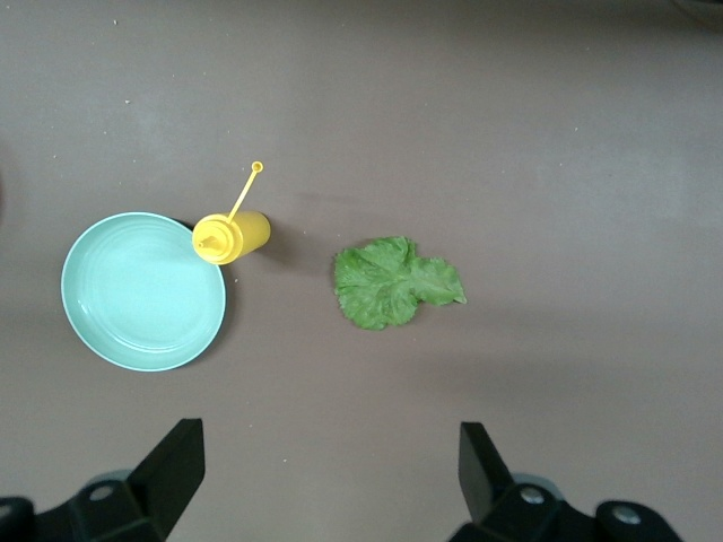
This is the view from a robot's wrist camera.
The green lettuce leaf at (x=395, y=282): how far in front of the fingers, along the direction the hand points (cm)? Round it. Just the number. 39
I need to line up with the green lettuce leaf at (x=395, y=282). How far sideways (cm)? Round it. right: 5
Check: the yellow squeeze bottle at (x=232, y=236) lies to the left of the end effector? yes
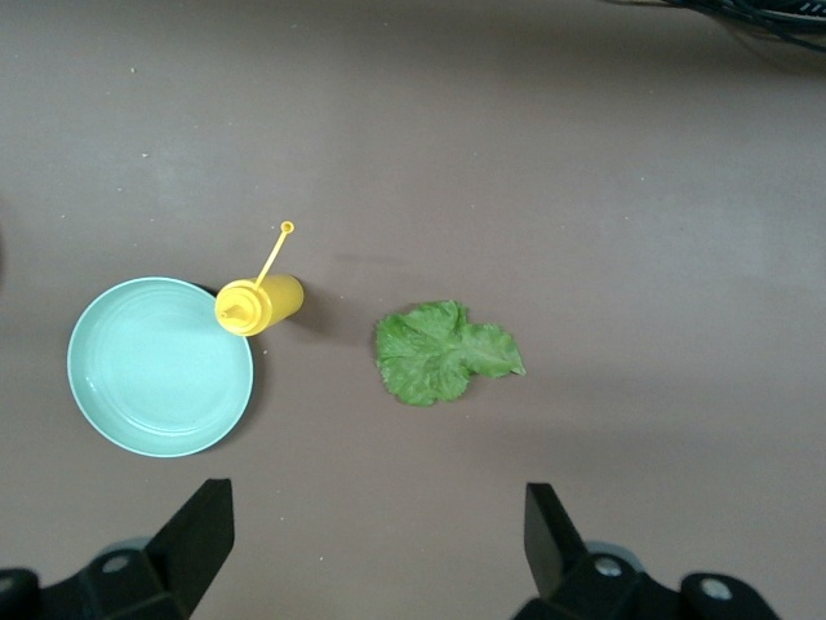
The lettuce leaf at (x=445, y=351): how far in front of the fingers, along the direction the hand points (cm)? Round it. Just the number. 39
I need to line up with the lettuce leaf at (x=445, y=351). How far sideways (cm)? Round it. right: 5
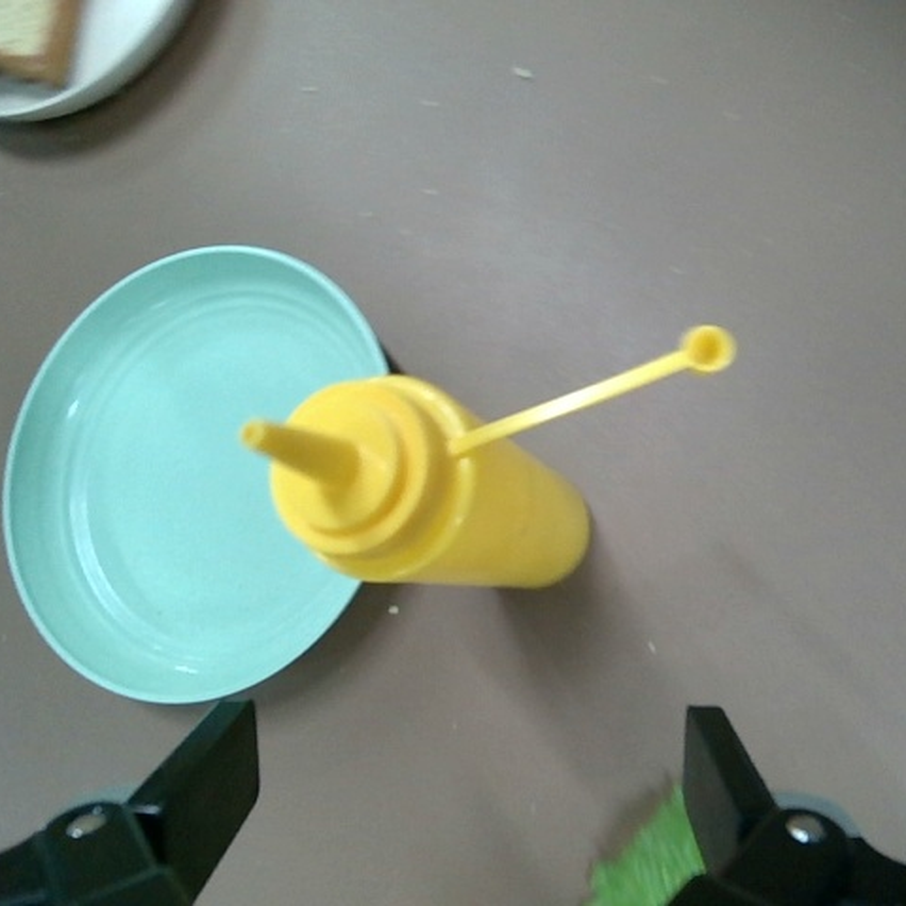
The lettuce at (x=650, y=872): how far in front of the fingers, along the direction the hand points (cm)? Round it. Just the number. 7
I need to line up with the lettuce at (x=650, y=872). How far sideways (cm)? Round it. right: 5
